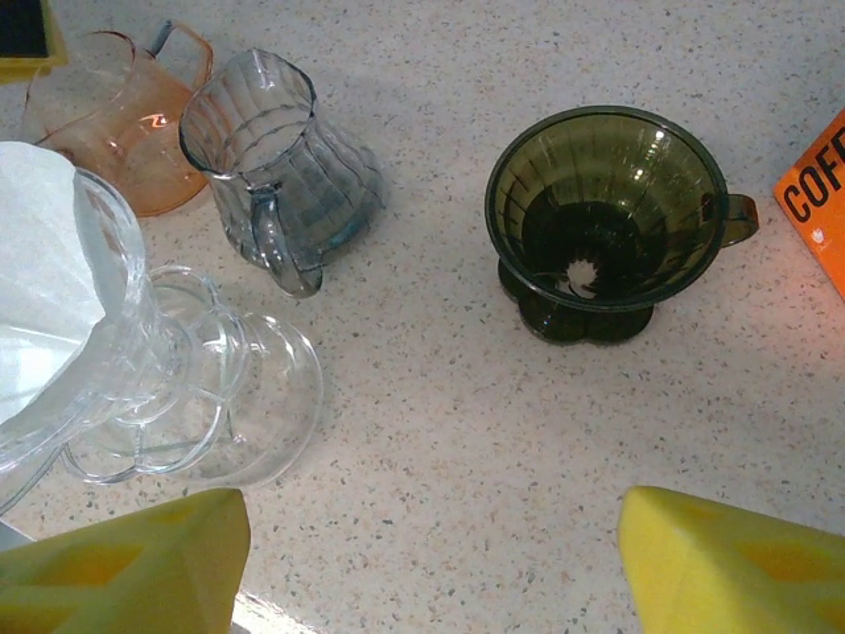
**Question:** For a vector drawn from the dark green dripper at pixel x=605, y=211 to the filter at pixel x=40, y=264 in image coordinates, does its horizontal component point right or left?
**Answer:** Left

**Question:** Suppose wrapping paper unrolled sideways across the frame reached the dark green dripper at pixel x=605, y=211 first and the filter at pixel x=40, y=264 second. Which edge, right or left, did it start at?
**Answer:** Right

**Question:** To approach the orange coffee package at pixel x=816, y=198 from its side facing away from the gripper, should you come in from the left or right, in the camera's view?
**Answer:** Right

